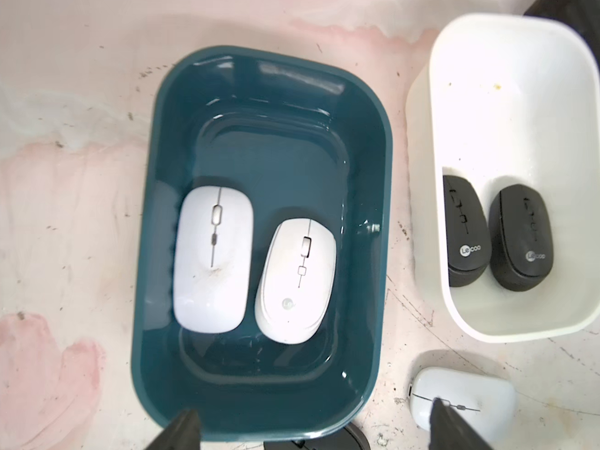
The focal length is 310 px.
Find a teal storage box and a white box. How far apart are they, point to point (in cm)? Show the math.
Teal storage box: pixel (150, 223), depth ≈ 19.6 cm
White box: pixel (515, 81), depth ≈ 31.2 cm
Difference in the image plane ≈ 34.1 cm
Depth difference = 31.2 − 19.6 = 11.6 cm
Total distance = √(difference in the image plane² + depth difference²) = √(34.1² + 11.6²) = 36.0 cm
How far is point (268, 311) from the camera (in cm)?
24.1
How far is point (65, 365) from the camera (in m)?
0.241
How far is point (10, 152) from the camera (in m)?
0.237
